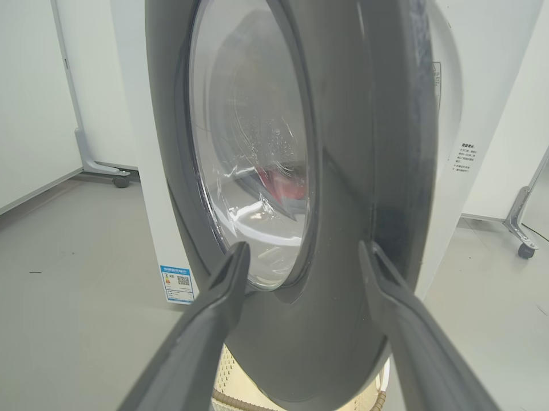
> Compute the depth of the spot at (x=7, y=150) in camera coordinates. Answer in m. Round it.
Approximately 0.82 m.
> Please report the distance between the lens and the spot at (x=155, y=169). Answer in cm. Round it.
Somewhere near 48 cm.
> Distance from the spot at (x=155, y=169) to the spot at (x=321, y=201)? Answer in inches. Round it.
About 16 in.
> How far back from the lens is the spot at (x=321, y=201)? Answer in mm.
About 137 mm from the camera.
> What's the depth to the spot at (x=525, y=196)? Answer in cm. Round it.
The depth is 93 cm.
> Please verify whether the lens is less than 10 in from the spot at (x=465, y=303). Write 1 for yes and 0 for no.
0
